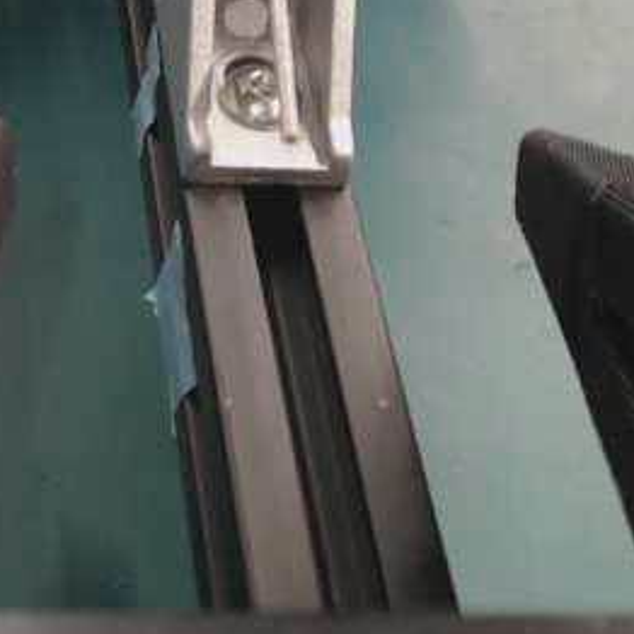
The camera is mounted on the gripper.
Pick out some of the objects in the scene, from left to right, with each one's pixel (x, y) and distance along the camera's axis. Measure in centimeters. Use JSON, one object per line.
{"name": "blue tape", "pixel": [143, 110], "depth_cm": 19.2}
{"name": "blue tape", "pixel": [168, 296], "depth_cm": 17.2}
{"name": "metal screw", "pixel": [250, 93], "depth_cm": 17.4}

